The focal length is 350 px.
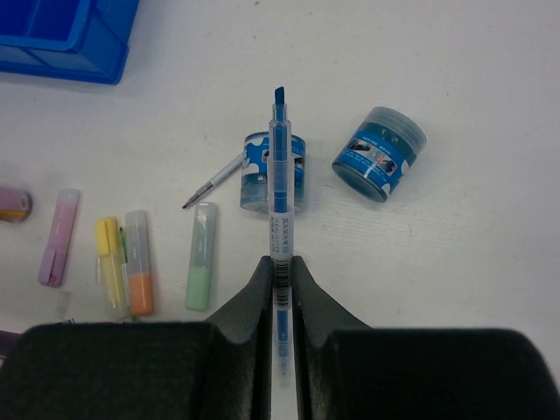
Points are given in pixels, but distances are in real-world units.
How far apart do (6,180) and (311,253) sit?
411 millimetres

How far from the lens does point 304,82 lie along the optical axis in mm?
399

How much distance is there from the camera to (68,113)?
1.466 feet

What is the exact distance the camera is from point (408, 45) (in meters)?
0.386

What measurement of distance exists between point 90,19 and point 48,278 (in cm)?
29.7

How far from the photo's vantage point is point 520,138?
351 millimetres

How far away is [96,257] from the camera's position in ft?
1.337

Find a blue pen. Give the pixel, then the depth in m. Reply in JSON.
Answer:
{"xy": [278, 175], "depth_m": 0.124}

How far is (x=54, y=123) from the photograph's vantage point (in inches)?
17.65

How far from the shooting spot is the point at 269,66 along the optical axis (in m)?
0.410

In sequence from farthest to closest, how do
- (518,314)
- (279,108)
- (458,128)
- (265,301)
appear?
(458,128) → (518,314) → (279,108) → (265,301)

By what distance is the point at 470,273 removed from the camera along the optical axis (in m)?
0.340

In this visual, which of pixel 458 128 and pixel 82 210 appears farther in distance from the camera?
pixel 82 210

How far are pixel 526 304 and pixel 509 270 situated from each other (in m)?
0.034

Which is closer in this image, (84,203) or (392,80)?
(392,80)

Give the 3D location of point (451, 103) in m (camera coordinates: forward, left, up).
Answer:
(0.368, -0.178, 0.120)

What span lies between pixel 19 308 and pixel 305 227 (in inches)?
14.33

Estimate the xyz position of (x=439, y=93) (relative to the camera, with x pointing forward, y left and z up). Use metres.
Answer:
(0.372, -0.166, 0.133)
